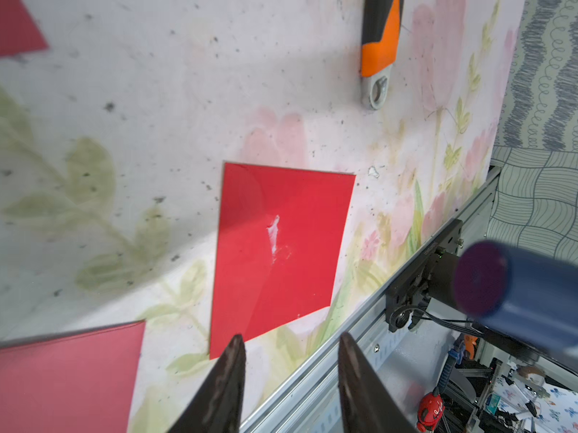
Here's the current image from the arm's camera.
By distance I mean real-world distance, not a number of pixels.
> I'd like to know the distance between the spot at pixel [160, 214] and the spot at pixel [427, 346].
53.2cm
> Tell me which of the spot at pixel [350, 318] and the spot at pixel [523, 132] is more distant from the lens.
the spot at pixel [523, 132]
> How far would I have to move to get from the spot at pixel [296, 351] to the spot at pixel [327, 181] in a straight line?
13.7cm
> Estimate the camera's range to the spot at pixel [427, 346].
46.5cm
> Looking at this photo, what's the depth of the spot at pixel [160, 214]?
11.1cm
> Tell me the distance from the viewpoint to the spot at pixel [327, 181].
17.4cm
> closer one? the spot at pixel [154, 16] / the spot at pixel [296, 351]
the spot at pixel [154, 16]
